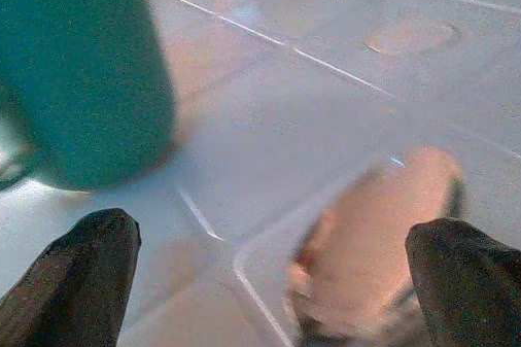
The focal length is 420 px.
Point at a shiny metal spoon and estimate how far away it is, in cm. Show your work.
Pixel: (351, 300)
Opposite edges: (287, 291), (402, 343)
Span in the image = √((402 − 287)² + (343 − 291)²) = 126 px
True span ≈ 3.1 cm
Distance from the camera = focal length × true span / span in the image = 420 × 3.1 / 126 = 10.3 cm
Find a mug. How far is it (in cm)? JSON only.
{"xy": [51, 53], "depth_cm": 12.3}
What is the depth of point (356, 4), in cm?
27.7
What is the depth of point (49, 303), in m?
0.06
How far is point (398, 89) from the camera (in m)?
0.19
